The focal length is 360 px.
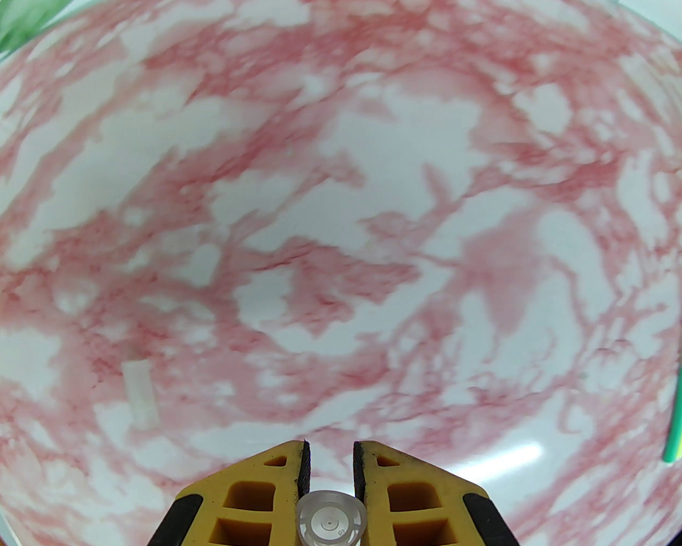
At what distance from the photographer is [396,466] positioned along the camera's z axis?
0.074 m

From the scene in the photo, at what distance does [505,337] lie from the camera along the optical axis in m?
0.180

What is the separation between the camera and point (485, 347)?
0.178 meters

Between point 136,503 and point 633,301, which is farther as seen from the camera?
point 633,301

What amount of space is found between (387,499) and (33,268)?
23.1 centimetres

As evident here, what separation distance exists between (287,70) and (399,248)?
0.387 ft

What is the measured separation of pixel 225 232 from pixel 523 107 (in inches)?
7.60

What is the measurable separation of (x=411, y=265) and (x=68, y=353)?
0.200m

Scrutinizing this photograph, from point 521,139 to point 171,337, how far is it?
226 mm

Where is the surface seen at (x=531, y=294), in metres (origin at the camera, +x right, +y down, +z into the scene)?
(0.106, 0.011, 0.182)

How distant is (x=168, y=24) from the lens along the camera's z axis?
179 mm

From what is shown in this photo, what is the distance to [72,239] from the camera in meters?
0.167

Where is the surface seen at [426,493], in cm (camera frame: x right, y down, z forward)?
(1.9, 4.8, 6.7)

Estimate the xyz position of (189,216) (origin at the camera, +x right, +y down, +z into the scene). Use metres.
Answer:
(-0.076, -0.029, 0.173)

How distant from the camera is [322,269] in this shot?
17.5 cm

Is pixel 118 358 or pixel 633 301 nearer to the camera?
pixel 118 358

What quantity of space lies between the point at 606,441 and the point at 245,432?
243 millimetres

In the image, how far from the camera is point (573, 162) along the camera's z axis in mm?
190

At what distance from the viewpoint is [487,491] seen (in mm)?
175

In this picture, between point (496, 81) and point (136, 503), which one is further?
point (496, 81)

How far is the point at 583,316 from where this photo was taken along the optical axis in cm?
18.4
